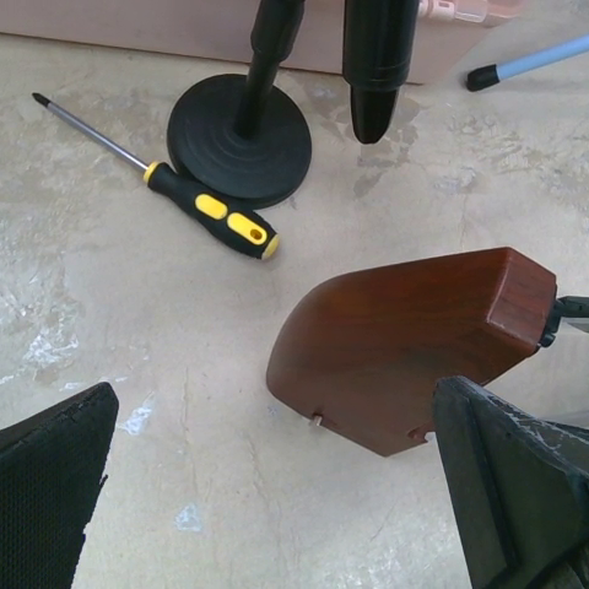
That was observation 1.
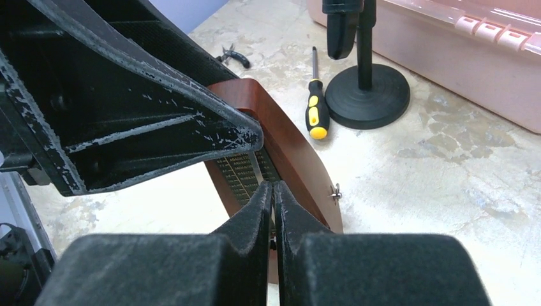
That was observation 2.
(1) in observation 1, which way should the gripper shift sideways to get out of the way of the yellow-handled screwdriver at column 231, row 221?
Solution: Right.
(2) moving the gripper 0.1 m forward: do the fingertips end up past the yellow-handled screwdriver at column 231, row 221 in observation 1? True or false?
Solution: False.
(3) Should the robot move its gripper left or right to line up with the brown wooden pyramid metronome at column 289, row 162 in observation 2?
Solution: Right.
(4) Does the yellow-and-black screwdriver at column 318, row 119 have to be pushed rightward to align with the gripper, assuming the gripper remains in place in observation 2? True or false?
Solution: False.
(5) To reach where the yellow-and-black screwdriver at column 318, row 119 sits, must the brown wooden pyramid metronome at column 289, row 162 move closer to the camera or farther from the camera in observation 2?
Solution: Farther.
